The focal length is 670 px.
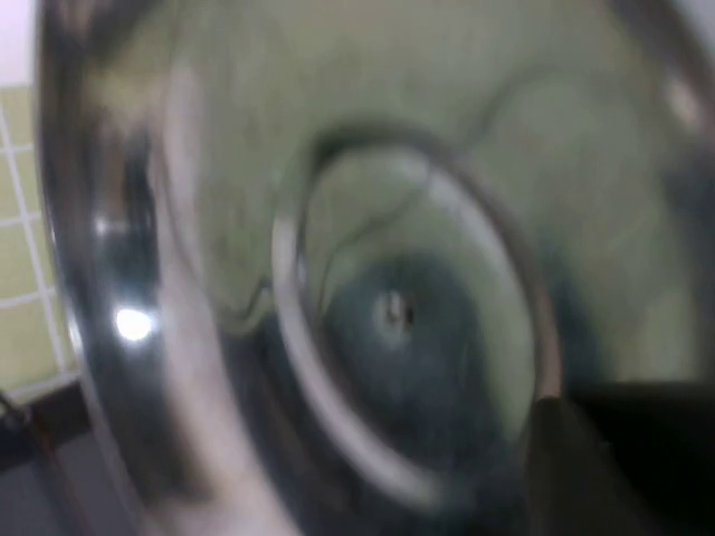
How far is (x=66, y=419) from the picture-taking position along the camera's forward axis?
28.7cm

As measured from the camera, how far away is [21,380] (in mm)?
294

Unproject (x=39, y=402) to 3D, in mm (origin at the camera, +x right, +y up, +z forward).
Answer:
(-133, -54, 290)

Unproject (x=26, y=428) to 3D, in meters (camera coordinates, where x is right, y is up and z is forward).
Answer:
(-0.136, -0.063, 0.283)

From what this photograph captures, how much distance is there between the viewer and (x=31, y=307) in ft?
1.031

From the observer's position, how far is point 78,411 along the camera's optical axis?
29.0cm

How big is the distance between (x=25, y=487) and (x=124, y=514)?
0.135 feet

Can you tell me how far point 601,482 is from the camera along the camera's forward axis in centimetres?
8.4

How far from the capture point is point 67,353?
0.303 metres

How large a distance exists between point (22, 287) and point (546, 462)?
29.3 centimetres

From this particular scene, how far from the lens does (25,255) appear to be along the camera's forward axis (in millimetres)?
328

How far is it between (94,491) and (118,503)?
11 millimetres

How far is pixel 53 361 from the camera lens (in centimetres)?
30.1
